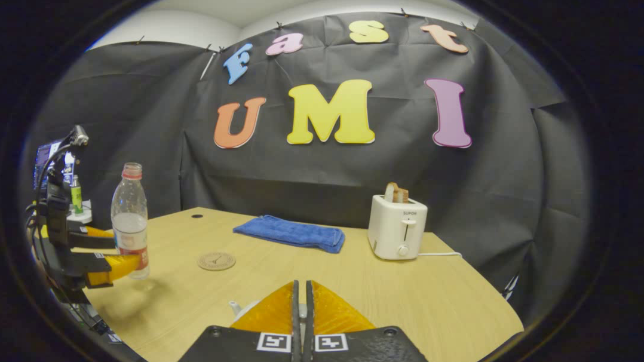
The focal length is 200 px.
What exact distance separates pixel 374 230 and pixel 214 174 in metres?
0.84

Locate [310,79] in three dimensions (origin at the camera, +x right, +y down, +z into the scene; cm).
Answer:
(-4.2, -52.8, 75.1)

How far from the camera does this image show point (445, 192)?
1.893ft

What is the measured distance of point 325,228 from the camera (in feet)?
2.08

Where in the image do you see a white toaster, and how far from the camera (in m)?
(397, 235), 0.421 m

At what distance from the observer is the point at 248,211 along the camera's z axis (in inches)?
32.76

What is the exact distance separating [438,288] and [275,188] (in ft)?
2.30

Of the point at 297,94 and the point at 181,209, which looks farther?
the point at 181,209

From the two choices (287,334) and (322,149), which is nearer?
(287,334)

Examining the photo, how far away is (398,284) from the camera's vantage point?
31.6 cm

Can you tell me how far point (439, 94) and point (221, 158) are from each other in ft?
3.42

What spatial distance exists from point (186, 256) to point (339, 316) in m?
0.47

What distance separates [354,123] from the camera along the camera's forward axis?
67.8cm

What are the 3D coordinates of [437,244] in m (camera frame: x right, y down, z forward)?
(0.404, 0.231, 0.533)

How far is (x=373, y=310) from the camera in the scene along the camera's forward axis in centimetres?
23.4

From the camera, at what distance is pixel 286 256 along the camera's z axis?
0.44 meters

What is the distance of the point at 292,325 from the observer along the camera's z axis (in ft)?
0.22

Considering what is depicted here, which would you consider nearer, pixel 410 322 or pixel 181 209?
pixel 410 322

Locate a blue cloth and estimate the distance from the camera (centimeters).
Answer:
(290,232), 57.3 centimeters
